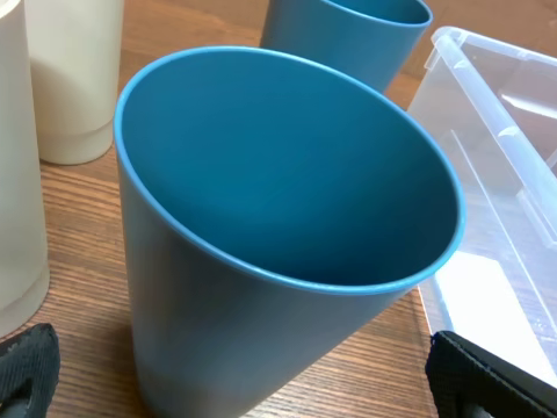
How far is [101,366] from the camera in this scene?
196 millimetres

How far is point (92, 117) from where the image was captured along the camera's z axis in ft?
0.845

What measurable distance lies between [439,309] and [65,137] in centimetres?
29.4

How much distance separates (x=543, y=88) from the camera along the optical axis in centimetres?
36.3

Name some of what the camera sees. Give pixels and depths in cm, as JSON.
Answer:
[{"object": "dark blue cup", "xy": [281, 209], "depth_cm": 16.2}]

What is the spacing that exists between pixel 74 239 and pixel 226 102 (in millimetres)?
172

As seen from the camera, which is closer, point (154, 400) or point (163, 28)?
point (154, 400)

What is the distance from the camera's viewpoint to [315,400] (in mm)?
223

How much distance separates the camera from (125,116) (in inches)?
3.49

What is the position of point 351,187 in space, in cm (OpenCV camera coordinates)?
(2.6, -0.8, 13.9)

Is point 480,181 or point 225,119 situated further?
point 480,181

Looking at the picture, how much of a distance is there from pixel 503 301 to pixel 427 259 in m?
0.163

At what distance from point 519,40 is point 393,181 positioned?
576mm

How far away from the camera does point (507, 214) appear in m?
0.228

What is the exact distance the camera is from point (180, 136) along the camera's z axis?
0.409 feet

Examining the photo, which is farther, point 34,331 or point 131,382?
point 131,382

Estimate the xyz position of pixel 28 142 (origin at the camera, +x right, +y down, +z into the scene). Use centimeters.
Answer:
(-9.5, -2.6, 13.5)

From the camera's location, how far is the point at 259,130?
0.141 metres
